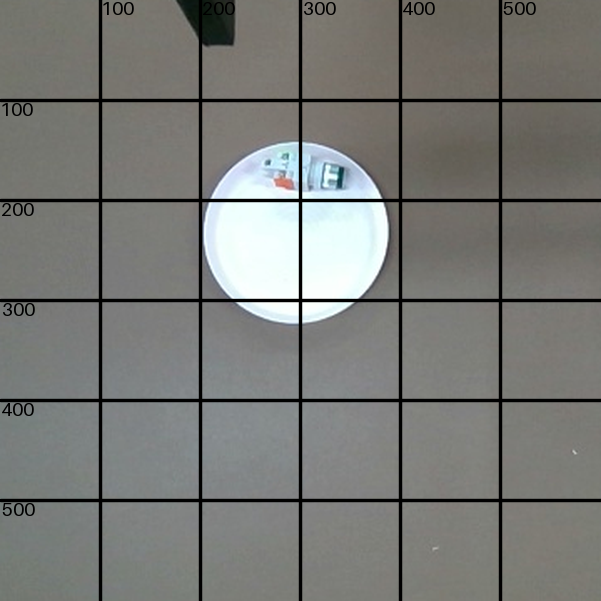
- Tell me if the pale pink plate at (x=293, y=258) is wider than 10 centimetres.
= yes
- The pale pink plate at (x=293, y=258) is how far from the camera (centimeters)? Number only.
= 66.2
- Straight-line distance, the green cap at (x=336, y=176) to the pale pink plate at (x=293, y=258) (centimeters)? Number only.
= 9.4
